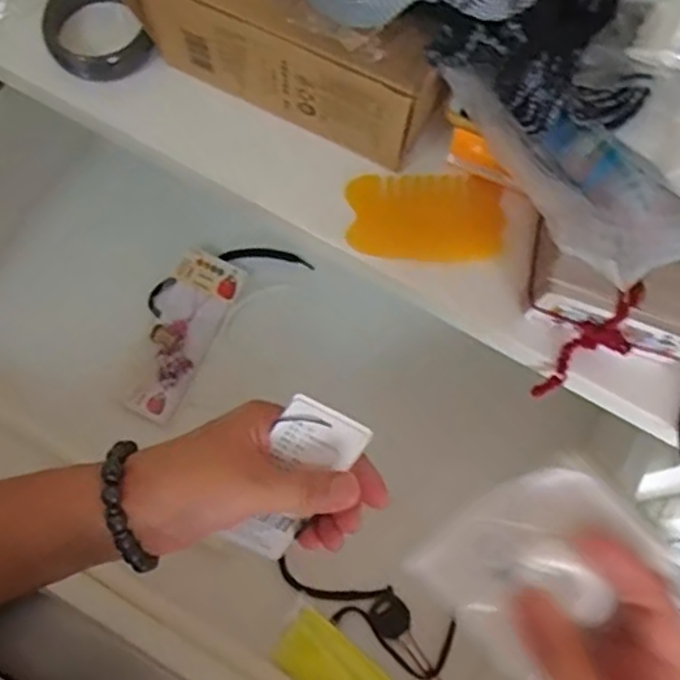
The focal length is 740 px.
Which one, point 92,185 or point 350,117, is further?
point 92,185

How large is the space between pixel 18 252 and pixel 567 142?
0.426m

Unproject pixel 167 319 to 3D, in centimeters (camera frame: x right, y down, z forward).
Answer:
(-13.8, -1.7, 58.7)

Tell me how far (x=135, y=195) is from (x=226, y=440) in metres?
0.282

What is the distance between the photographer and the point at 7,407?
0.615 m

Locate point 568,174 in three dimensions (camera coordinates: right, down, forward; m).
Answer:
(0.113, -0.082, 0.370)

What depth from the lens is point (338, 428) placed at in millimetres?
374

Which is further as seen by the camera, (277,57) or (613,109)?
(277,57)

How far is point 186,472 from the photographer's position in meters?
0.359

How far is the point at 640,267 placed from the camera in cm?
35.5

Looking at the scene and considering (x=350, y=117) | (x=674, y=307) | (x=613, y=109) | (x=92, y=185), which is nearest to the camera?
(x=613, y=109)

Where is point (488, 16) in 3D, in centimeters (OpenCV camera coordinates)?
(6.6, -14.4, 33.0)

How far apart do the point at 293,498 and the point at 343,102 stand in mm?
216

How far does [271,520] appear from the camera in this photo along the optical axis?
1.317 ft

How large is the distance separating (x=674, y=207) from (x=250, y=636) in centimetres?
39.0

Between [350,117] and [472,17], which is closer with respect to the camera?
[472,17]

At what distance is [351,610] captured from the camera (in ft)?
1.755

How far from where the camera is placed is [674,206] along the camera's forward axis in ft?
1.158

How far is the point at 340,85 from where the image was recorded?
0.393 meters

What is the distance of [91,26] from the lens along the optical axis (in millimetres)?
464

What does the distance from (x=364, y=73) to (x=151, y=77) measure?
172 mm

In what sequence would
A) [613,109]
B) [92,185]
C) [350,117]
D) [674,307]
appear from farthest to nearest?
[92,185] > [350,117] > [674,307] > [613,109]

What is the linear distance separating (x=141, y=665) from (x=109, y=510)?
0.437 ft
